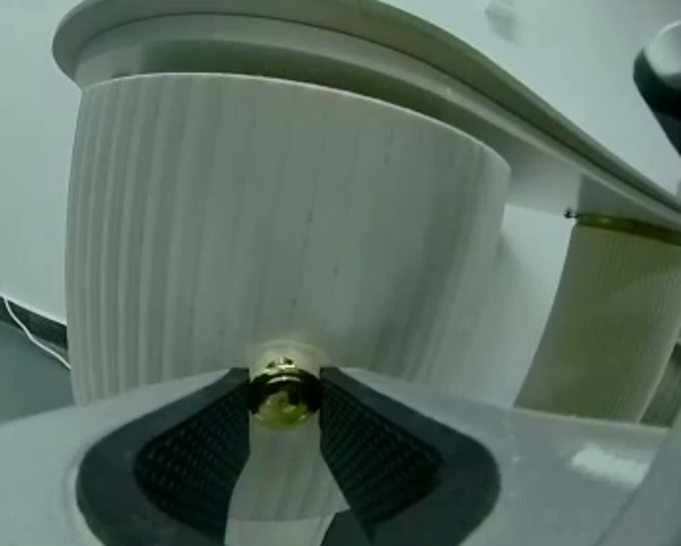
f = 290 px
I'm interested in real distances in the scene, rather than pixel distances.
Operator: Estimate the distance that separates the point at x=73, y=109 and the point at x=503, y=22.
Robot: 134.9 centimetres.
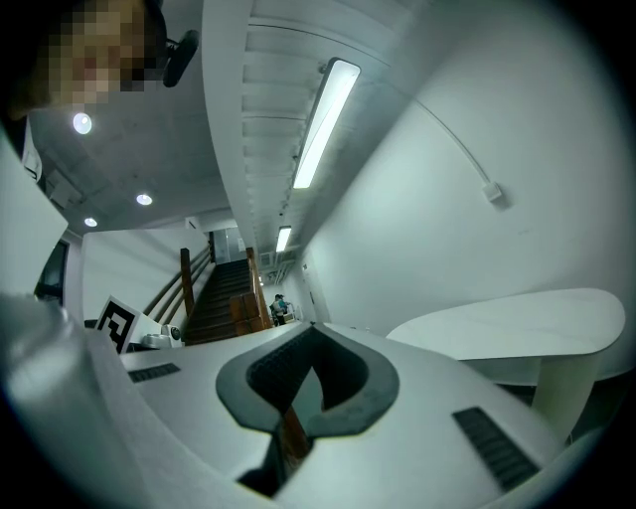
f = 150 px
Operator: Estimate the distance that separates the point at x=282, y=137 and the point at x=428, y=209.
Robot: 141.2 centimetres.
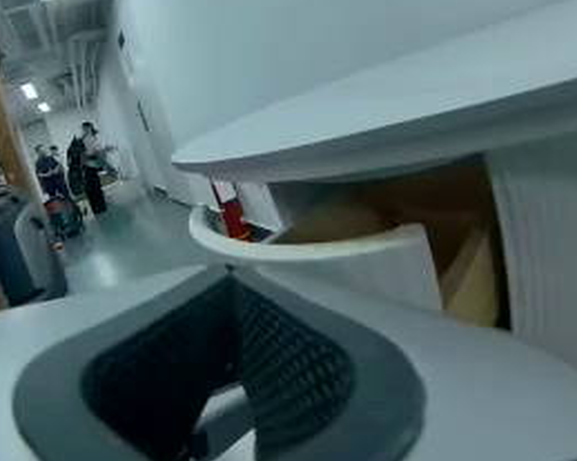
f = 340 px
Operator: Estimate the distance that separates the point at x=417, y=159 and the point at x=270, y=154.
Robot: 7.5 centimetres.
